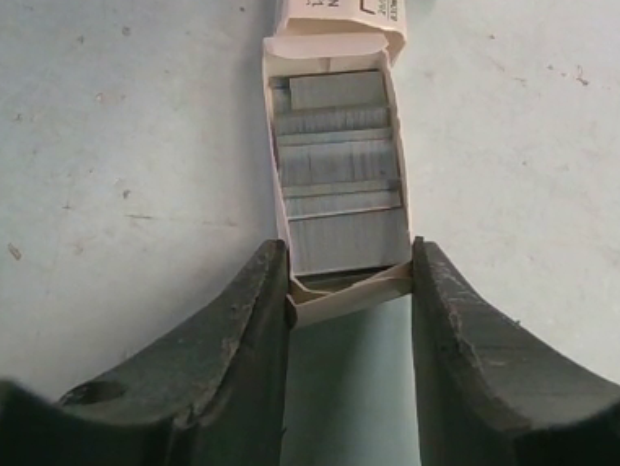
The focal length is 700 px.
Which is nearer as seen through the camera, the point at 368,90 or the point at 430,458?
the point at 430,458

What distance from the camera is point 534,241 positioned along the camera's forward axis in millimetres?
167

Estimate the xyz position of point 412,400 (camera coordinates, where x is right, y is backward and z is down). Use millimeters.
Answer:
(22, -151, 35)

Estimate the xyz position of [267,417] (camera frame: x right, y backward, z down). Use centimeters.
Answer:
(-0.6, -9.9, 2.5)

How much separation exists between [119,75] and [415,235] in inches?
3.15

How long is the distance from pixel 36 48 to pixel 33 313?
6.4cm

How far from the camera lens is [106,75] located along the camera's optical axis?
167mm

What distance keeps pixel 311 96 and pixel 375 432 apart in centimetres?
7.4

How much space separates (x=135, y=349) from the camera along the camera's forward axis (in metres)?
0.148

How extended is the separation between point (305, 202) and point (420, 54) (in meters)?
0.058

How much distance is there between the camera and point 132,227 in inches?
6.14

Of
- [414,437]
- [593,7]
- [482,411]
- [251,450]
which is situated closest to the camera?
[482,411]

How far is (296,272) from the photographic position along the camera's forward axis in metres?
0.148

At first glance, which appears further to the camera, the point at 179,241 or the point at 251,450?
the point at 179,241

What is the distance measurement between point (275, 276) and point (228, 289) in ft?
0.036

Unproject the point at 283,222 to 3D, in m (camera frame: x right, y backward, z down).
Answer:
(-0.005, -0.151, -0.002)

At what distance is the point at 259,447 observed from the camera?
0.304 feet

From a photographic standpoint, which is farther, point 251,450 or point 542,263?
point 542,263

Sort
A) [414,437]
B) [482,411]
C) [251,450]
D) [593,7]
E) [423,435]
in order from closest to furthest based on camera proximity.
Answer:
[482,411] → [251,450] → [423,435] → [414,437] → [593,7]

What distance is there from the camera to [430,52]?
0.181 meters

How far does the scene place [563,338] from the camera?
6.28 inches

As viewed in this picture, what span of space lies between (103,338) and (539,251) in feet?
0.329

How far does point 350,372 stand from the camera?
151 mm
